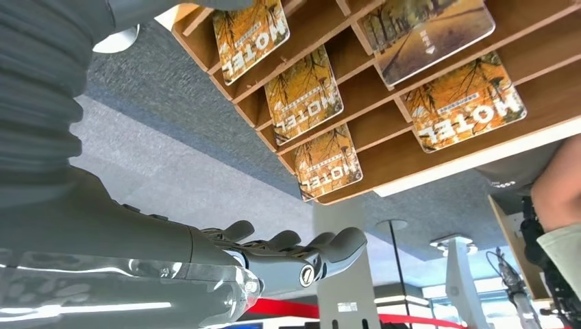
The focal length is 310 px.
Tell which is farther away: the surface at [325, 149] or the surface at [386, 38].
surface at [325, 149]
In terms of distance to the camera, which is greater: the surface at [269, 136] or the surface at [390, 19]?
surface at [269, 136]
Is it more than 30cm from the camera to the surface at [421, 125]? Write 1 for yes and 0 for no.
0
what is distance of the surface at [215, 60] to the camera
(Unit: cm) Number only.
21.2
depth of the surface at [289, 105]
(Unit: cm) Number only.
21.3
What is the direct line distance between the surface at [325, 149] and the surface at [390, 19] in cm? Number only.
10.0
